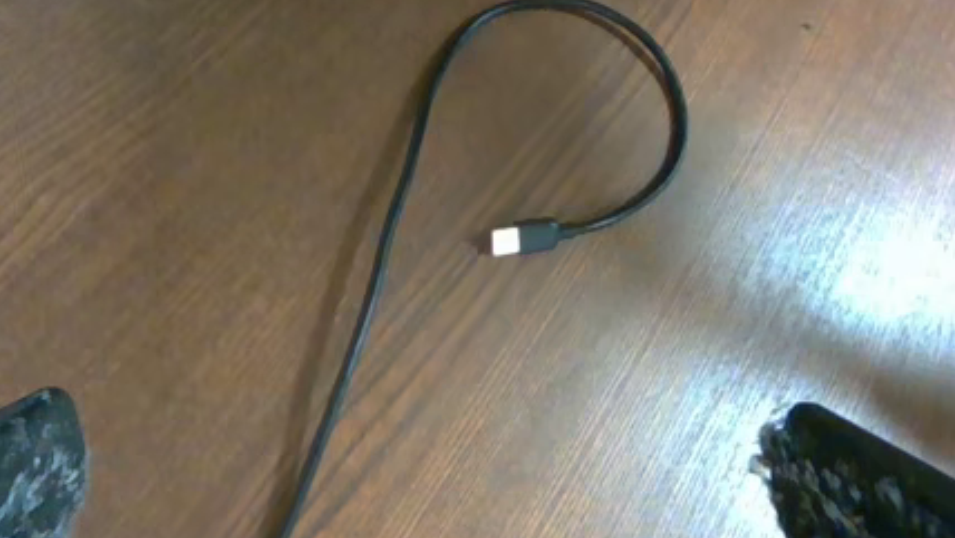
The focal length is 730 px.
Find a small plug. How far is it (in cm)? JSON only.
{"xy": [534, 235], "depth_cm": 34.3}
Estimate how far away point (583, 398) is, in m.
0.324
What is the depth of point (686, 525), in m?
0.311
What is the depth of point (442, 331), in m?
0.321
